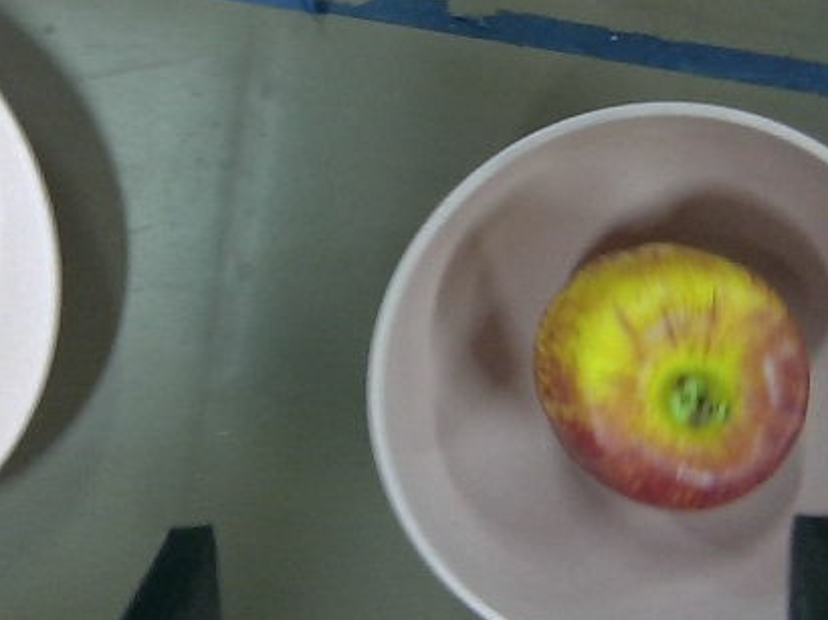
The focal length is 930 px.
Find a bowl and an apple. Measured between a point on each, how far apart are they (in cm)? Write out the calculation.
Bowl: pixel (608, 580), depth: about 27.6 cm
Apple: pixel (671, 356), depth: about 24.1 cm
Gap across the image: about 7.3 cm
Depth gap = 27.6 - 24.1 = 3.5 cm
Total distance = sqrt(gap across the image^2 + depth gap^2) = sqrt(7.3^2 + 3.5^2) = 8.1 cm
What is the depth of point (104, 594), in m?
0.320
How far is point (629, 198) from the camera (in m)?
0.299
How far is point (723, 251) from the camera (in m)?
0.290
